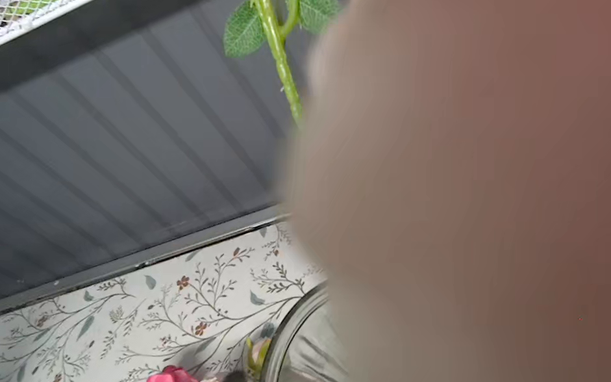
(1) Give me the range from the camera to pixel 236,93. Use m. Digits only.
Solution: 0.463
(2) I want to know how far pixel 118,69 is from pixel 236,93. Use m. Digits only.
Solution: 0.113
(3) Do you think pixel 219,56 or pixel 23,141 is closer to the camera?
Solution: pixel 219,56
(4) distance camera pixel 118,69
Use m. Digits only.
Solution: 0.443
(5) Tell me which of pixel 167,82 and pixel 239,308 is more distant from the lens.
Solution: pixel 239,308
(6) I need to know: is pixel 224,340 over 1 meter from the camera? Write 1 for yes and 0 for no.
Solution: 0
